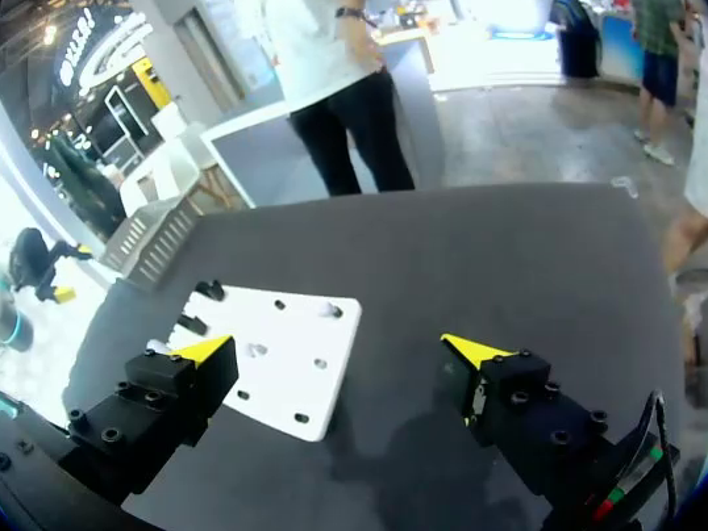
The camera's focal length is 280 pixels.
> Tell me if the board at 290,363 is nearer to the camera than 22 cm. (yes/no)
No
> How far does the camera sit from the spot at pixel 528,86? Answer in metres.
Roughly 1.789 m.
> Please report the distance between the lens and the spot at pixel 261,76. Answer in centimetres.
It's roughly 246.0 cm from the lens.
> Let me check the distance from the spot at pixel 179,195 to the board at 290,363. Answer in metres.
Straight line: 0.519 m.
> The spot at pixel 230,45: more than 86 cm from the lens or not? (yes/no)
Yes
